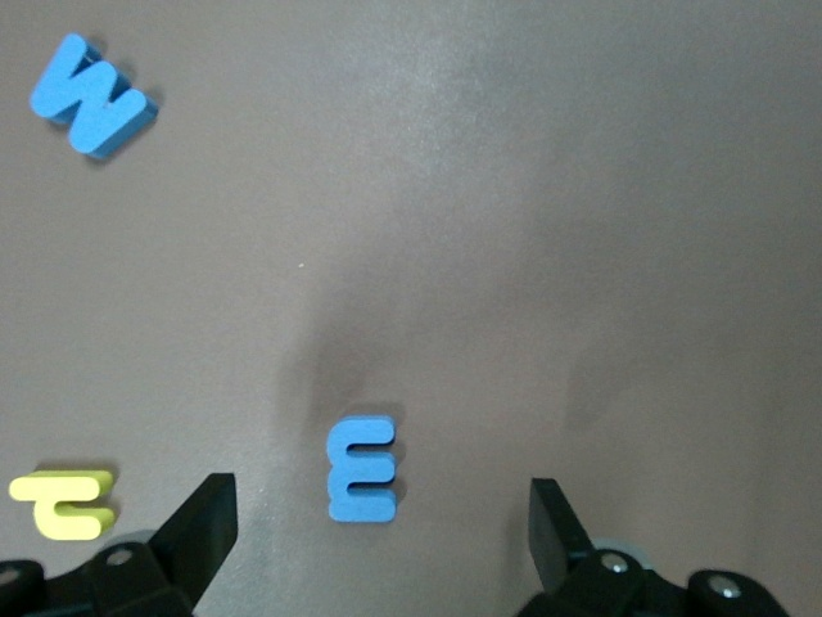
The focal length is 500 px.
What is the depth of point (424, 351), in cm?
18.0
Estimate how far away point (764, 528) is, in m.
0.174
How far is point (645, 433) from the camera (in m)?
0.176
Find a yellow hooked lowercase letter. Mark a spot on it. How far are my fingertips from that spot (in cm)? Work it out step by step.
Where the fingertips would meet: pixel (383, 502), depth ≈ 16.4 cm
Yellow hooked lowercase letter: pixel (66, 501), depth ≈ 18.5 cm
Ahead = object depth - fingertip depth = 18.5 - 16.4 = 2.1 cm
Right of the fingertips ≈ -12.1 cm
Down from the fingertips ≈ 0.8 cm
Total distance = √(ahead² + right² + down²) = √(2.1² + (-12.1)² + 0.8²) = 12.3 cm
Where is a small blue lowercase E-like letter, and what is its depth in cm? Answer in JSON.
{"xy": [361, 471], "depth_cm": 17.5}
